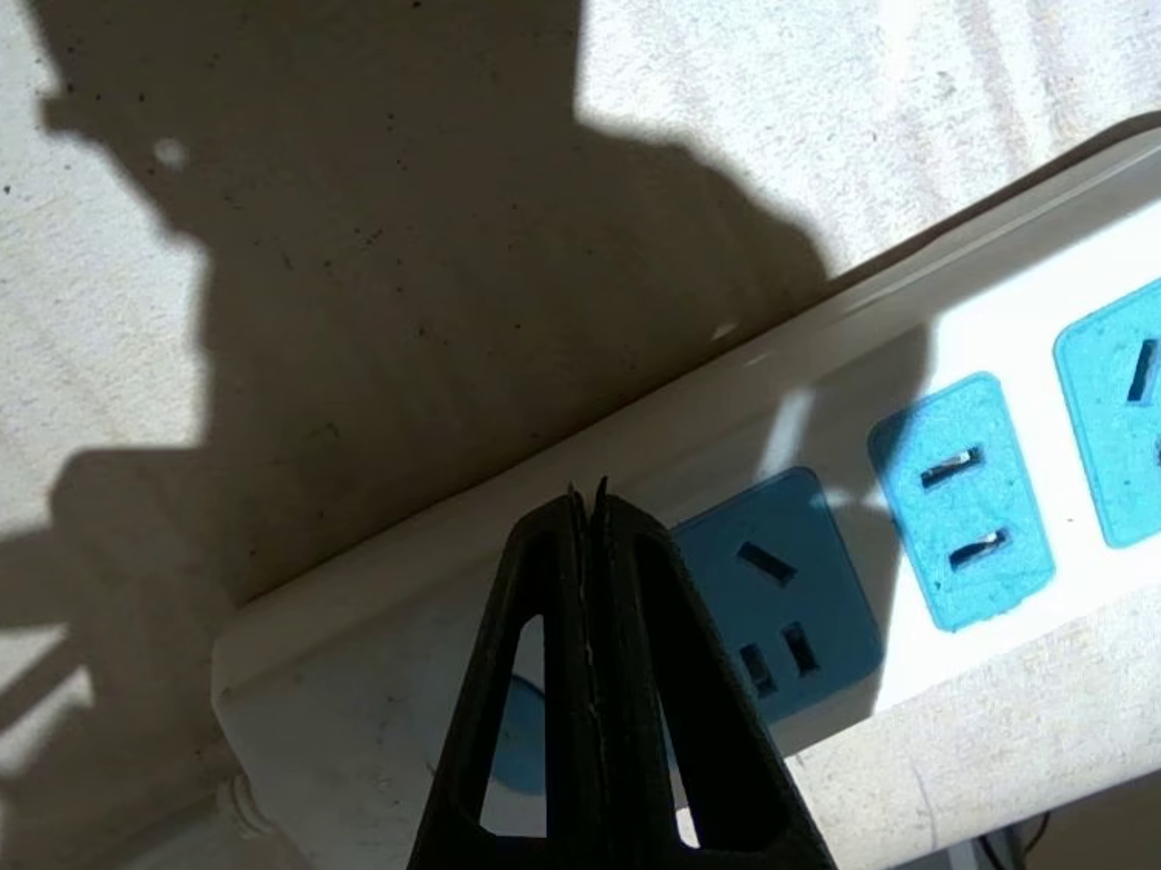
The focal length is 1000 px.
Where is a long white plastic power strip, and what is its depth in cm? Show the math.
Location: (342, 656)
Opposite edges: (770, 331), (944, 680)
Size in the image = √((944 - 770)² + (680 - 331)²) = 390 px
Actual size ≈ 5.6 cm
Depth = focal length × actual size / size in the image = 1000 × 5.6 / 390 = 14.4 cm
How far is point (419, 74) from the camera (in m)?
0.126
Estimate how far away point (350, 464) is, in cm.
14.6
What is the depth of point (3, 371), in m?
0.135
